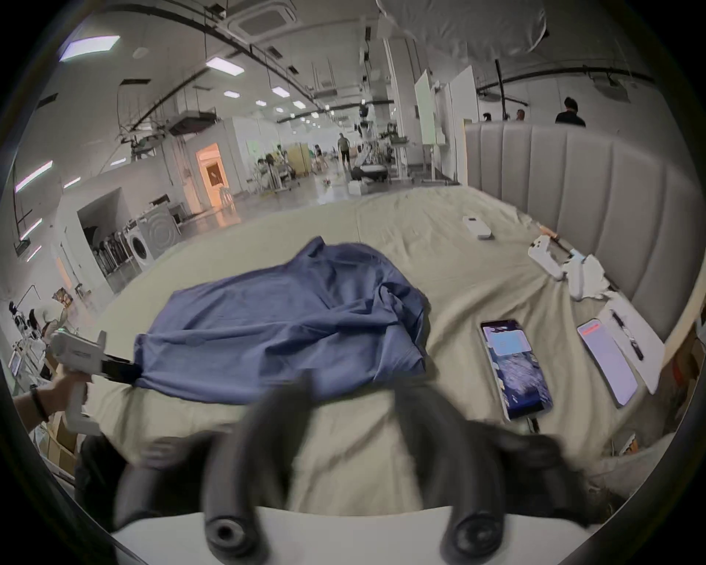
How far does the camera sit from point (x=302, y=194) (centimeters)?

Depth: 405.2 centimeters.

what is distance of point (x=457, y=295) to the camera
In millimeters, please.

329 millimeters.

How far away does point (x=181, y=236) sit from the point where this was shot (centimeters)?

I'd estimate 222.9 centimeters.

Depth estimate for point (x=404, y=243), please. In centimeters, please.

About 50.6 centimeters.

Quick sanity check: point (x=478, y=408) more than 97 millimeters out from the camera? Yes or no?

Yes.

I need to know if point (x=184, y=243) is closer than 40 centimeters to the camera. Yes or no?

No.

